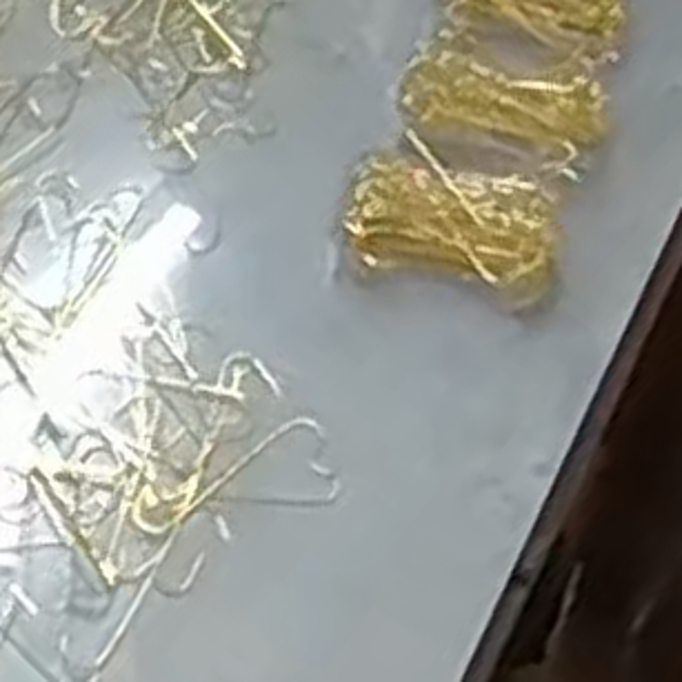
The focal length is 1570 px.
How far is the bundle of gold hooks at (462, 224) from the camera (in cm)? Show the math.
Endpoints: (345, 197), (557, 252)
Real span: about 7.4 cm
Apparent span = sqrt((557 - 345)^2 + (252 - 197)^2) = 219 px
Distance from the camera = focal length * real span / apparent span = 1570 * 7.4 / 219 = 53.1 cm
